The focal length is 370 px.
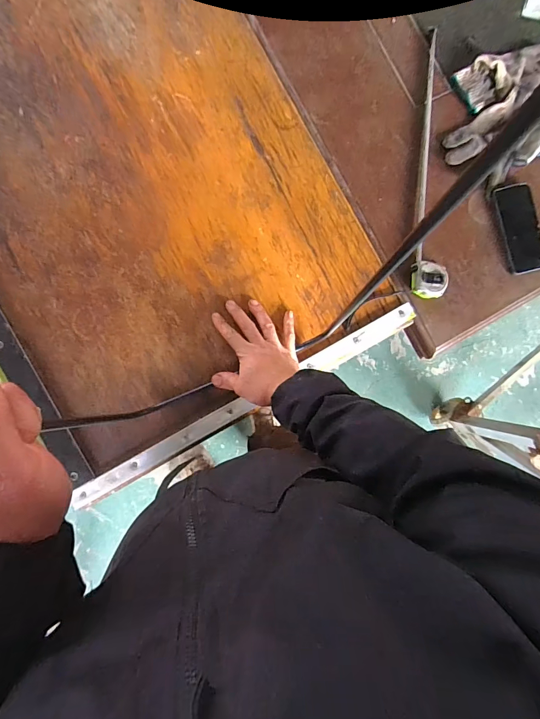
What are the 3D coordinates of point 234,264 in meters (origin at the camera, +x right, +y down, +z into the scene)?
(-0.060, -0.163, 0.633)

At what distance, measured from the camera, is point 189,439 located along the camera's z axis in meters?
0.608

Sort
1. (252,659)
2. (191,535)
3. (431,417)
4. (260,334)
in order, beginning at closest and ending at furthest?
(252,659)
(191,535)
(260,334)
(431,417)

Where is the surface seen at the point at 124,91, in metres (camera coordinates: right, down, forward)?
(-0.248, -0.457, 0.632)

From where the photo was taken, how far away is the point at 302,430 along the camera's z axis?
47.2 cm

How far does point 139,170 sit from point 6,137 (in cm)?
21.9

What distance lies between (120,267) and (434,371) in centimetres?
124.1

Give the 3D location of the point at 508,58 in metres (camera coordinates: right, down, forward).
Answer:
(0.440, -0.556, 0.684)

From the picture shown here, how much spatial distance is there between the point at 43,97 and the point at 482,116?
0.772 meters

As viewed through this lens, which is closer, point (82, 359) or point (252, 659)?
point (252, 659)

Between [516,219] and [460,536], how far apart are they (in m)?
0.655

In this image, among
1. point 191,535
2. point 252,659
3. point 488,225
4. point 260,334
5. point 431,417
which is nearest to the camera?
point 252,659

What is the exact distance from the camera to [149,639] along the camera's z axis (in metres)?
0.221

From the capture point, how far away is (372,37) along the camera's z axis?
0.674 meters

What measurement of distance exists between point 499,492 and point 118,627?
286 mm

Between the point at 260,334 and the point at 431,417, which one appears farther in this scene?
the point at 431,417

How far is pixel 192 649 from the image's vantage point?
19.7 centimetres

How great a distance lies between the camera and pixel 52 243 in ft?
1.996

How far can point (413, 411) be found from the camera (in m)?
1.429

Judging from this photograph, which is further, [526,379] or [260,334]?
[526,379]

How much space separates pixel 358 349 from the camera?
63.7 centimetres

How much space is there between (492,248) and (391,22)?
0.458 meters

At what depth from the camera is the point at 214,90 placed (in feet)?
2.123
